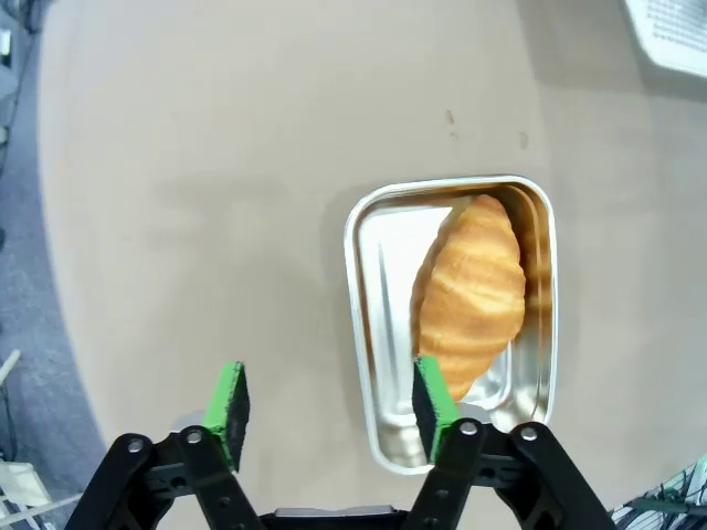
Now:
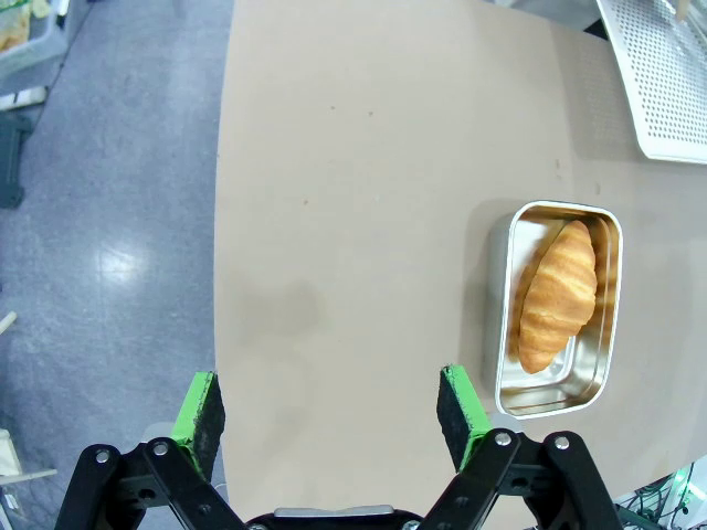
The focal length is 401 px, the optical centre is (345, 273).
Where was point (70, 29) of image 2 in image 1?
[17, 67]
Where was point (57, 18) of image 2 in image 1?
[3, 58]
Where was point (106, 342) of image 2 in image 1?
hidden
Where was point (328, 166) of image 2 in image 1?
[144, 193]
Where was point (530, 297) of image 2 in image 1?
[422, 312]
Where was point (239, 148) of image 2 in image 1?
[62, 195]
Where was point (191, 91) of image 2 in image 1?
hidden
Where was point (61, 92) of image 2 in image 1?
[20, 130]
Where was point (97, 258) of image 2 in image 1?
hidden
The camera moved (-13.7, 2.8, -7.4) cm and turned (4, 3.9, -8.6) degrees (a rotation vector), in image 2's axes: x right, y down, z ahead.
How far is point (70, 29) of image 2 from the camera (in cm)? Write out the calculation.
Same point in image 1: (17, 67)
Lens distortion: too large to triangulate
Estimated depth ≈ 100.1 cm
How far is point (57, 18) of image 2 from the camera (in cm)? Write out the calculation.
Same point in image 1: (3, 58)
Lens distortion: too large to triangulate
Estimated depth ≈ 93.0 cm
